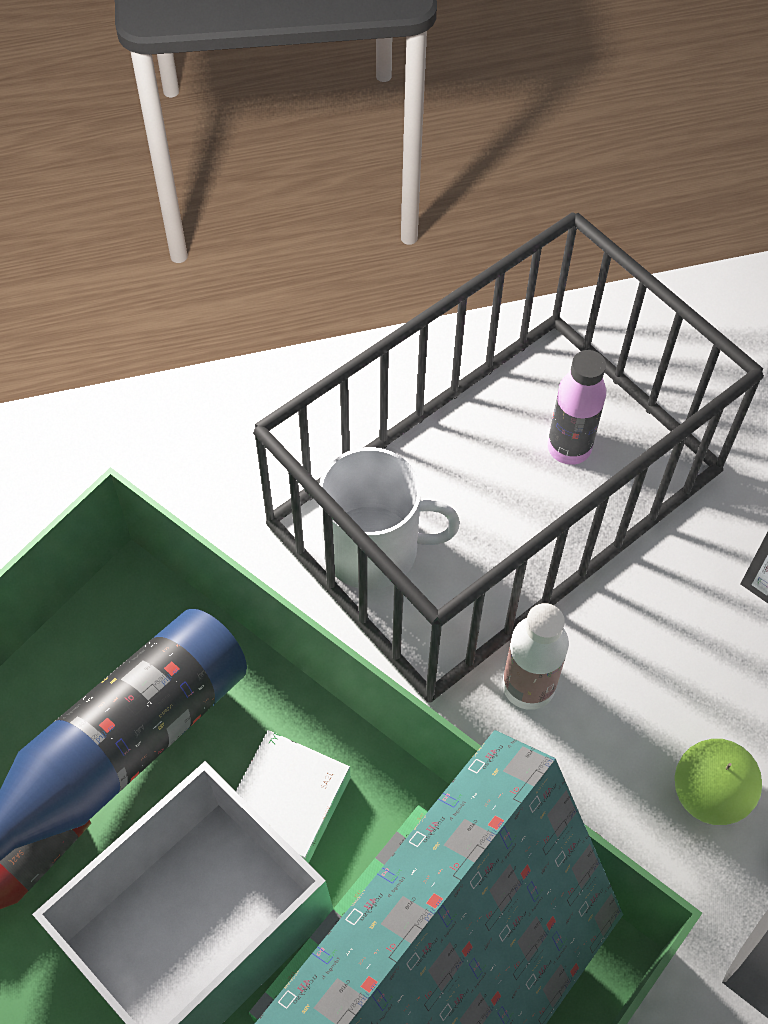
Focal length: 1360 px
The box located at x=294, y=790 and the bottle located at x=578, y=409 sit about 424 millimeters from each other.
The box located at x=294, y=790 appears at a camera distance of 1117 millimeters.
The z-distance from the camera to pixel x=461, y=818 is 889 millimeters.
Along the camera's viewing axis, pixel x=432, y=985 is 861 millimeters out.
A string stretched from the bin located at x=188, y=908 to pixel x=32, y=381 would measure 1219 millimeters.
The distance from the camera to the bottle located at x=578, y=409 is 1231 millimeters.
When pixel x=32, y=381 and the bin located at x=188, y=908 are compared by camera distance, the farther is pixel x=32, y=381.
